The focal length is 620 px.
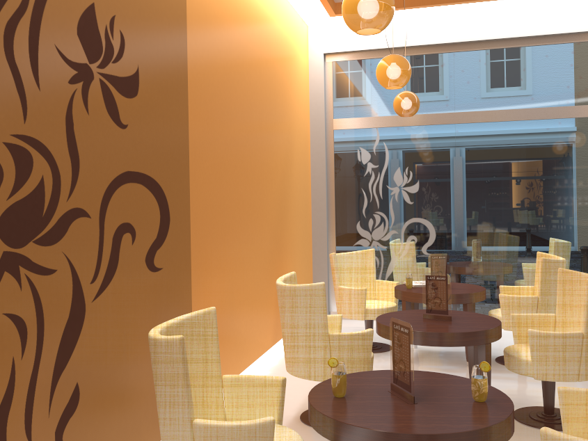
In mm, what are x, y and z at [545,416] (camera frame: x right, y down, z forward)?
(1741, 1353, 4361)

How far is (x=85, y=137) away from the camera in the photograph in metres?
3.00

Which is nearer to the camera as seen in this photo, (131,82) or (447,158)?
(131,82)

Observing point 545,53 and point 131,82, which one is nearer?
point 131,82

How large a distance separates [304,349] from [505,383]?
2.07 metres

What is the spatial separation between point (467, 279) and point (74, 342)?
5.85m

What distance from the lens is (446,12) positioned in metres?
7.64

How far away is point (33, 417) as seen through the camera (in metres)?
2.61

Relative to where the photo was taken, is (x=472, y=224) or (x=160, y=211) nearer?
(x=160, y=211)

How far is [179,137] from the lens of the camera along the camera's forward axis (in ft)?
13.4

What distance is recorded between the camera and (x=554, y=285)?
558cm

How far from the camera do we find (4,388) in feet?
8.00

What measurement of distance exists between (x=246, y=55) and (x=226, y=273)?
2.00m

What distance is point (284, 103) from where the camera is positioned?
6.81 meters

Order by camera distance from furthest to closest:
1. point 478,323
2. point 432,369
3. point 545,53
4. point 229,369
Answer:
point 545,53, point 432,369, point 229,369, point 478,323

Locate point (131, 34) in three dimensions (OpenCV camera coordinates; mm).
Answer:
(-922, -1058, 3456)

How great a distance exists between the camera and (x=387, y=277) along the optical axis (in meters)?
8.03

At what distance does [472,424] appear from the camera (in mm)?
2393

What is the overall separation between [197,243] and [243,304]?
3.83 feet

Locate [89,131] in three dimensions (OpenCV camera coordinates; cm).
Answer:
(-102, -44, 303)

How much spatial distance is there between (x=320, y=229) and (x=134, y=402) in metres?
4.90

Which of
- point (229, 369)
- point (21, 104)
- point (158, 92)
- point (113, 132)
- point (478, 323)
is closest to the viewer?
point (21, 104)

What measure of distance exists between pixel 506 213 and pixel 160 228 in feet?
17.0
